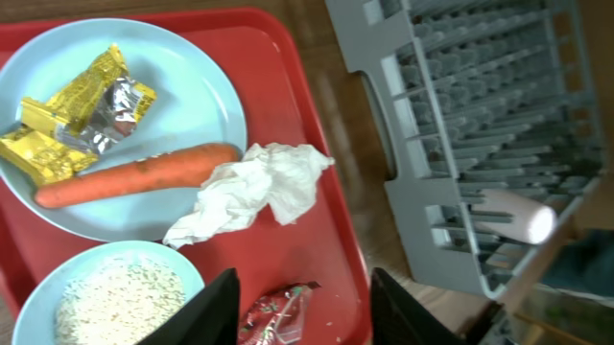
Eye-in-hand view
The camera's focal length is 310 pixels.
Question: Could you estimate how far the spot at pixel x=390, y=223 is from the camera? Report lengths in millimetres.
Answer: 432 millimetres

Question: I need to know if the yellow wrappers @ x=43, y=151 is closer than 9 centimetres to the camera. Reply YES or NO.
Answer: NO

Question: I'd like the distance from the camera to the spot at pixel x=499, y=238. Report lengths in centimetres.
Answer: 45.7 centimetres

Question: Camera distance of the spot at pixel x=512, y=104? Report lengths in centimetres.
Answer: 56.4 centimetres

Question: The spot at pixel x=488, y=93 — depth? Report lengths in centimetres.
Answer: 54.3 centimetres

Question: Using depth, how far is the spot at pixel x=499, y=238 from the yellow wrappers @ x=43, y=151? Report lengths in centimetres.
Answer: 54.2 centimetres

